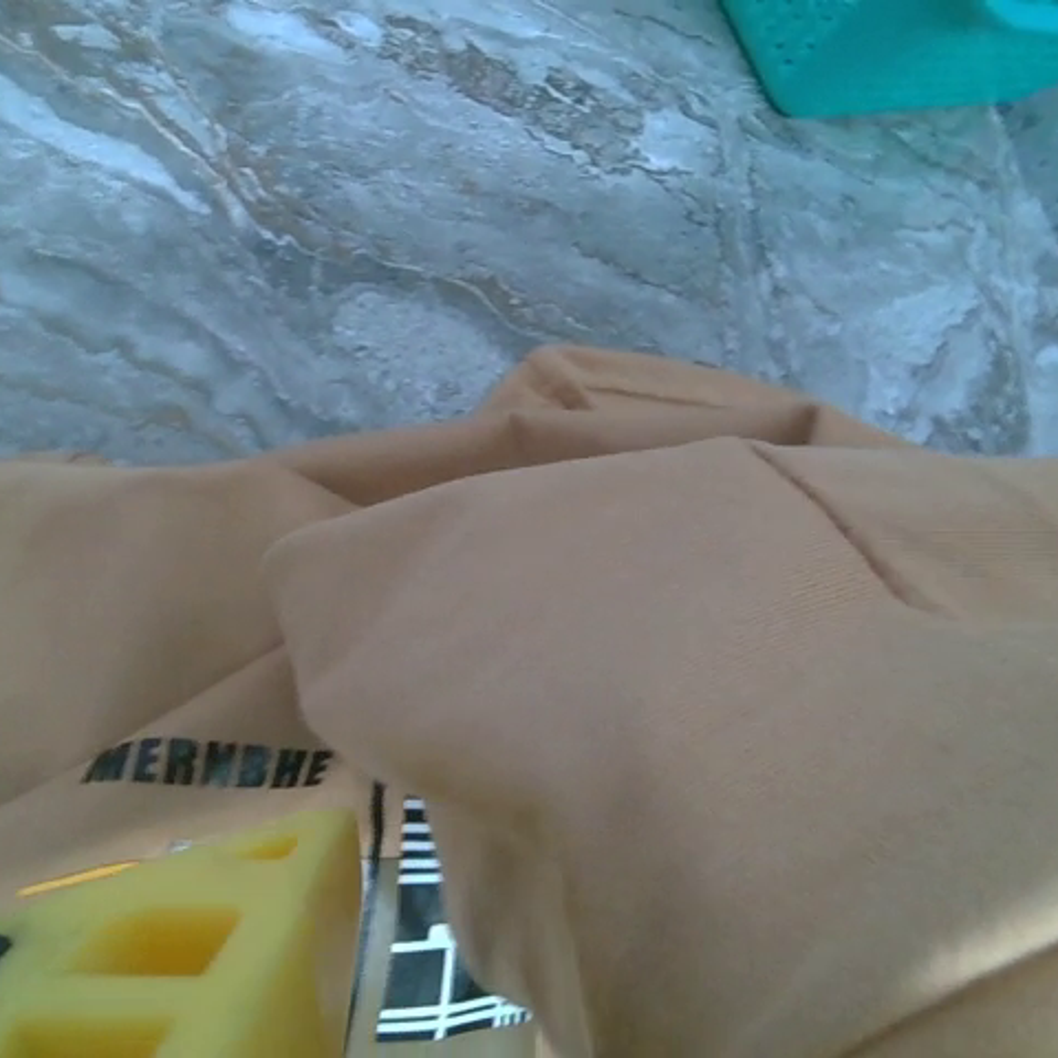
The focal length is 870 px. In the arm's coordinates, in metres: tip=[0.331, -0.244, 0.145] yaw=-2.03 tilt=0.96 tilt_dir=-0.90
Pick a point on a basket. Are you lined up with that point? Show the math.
Basket: pixel (829, 56)
Where the gripper would land if lowered vertically: (208, 868)
Offset right in the image ≈ 0.219 m
Offset up in the image ≈ 0.337 m
Image right, in the arm's axes = (cos(yaw), sin(yaw)) = (cos(-2.03), sin(-2.03)) = (-0.443, -0.896)
Image up, in the arm's axes = (-sin(yaw), cos(yaw)) = (0.896, -0.443)
Move = offset right × image right + offset up × image up = 0.219 × (-0.443, -0.896) + 0.337 × (0.896, -0.443) = (0.205, -0.346) m
Goal = tip + move = (0.331, -0.244) + (0.205, -0.346) = (0.536, -0.590) m
Length of the move = √(0.205² + (-0.346)²) = 0.402 m
Lined up (within 0.02 m)? 0.402 ≥ 0.02, so no
